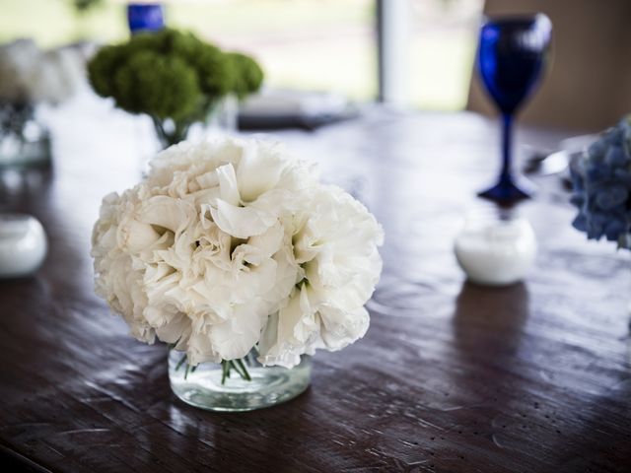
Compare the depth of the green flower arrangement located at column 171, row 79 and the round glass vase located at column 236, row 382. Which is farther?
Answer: the green flower arrangement
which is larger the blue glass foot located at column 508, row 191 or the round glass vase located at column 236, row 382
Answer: the round glass vase
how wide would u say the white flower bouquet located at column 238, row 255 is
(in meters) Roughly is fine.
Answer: about 0.2 meters
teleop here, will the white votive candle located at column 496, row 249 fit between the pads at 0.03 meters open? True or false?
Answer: false
